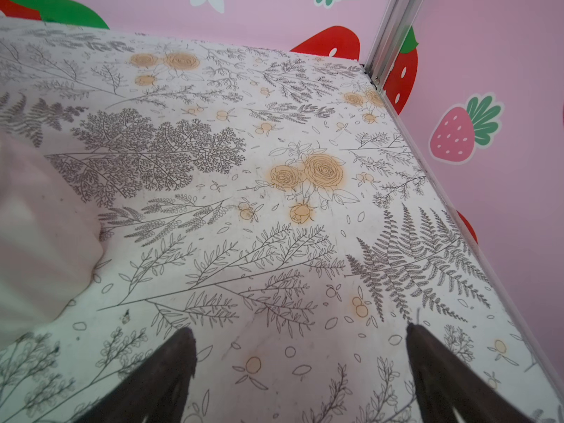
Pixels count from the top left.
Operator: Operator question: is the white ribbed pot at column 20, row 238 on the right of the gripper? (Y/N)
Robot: N
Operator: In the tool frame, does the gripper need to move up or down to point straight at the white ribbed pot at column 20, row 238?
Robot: up
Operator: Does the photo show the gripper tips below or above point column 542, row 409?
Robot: above
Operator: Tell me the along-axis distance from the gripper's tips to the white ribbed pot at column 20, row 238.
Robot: 2.4 cm
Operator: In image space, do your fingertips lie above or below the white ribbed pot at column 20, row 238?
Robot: below
